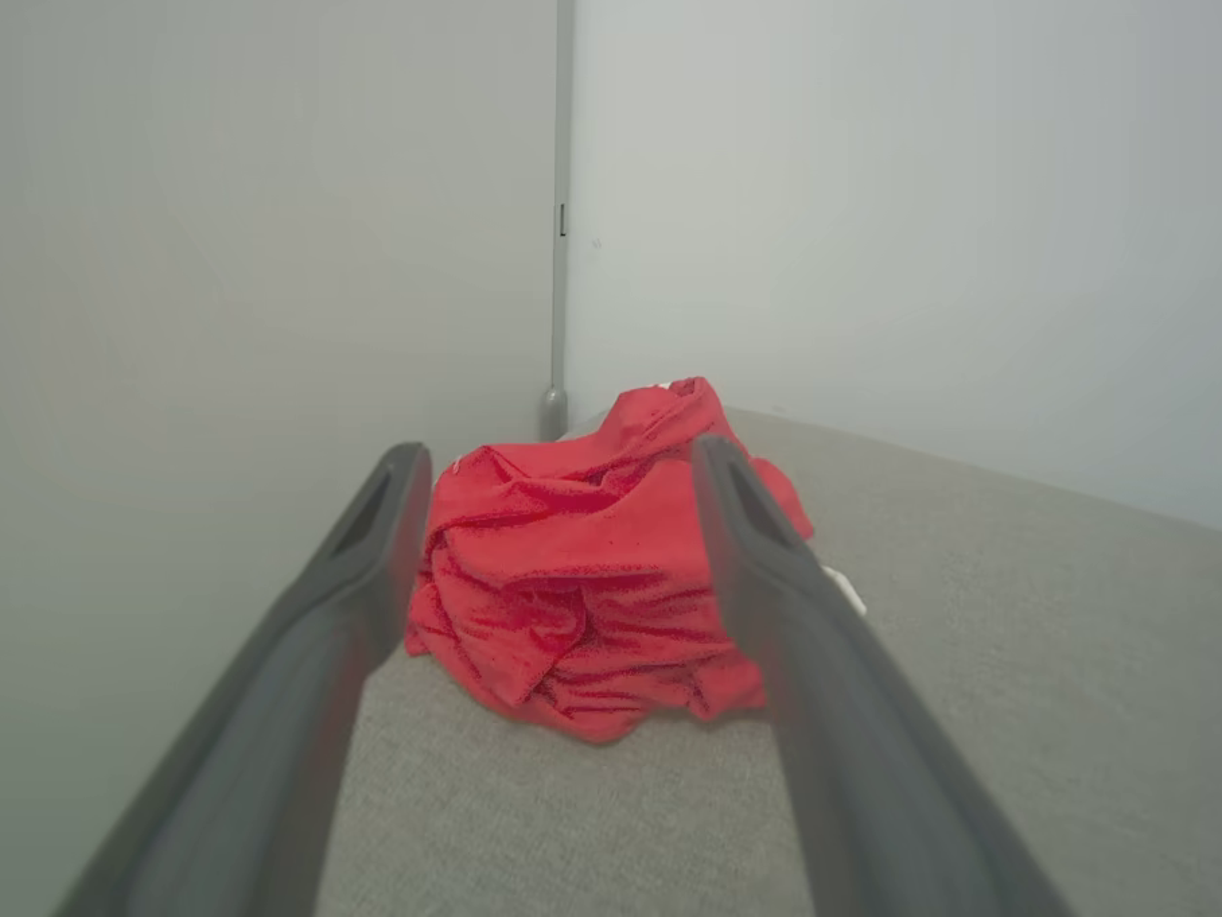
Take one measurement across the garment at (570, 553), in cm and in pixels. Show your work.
Physical size ≈ 14.6 cm
Edge pixels: (558, 442), (592, 740)
Size in pixels = √((592 - 558)² + (740 - 442)²) = 300 px
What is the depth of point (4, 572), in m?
0.348
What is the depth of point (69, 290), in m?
0.346
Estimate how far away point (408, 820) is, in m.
0.240
